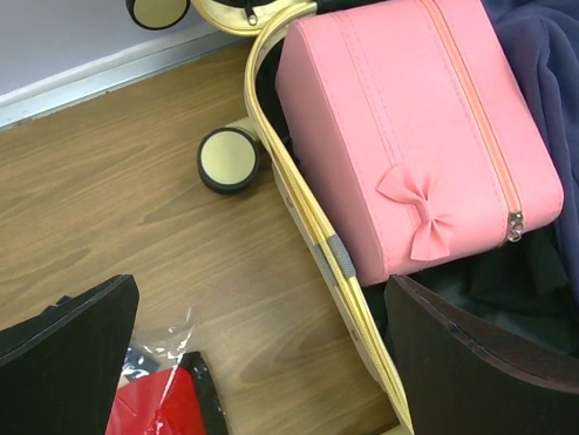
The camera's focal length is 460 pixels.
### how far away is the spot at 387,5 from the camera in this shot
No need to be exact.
33 cm

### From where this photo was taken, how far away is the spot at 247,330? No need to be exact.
40 cm

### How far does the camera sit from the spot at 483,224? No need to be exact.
30 cm

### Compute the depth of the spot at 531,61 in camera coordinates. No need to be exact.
31 cm

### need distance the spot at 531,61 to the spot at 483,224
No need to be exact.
12 cm

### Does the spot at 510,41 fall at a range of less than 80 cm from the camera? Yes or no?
yes

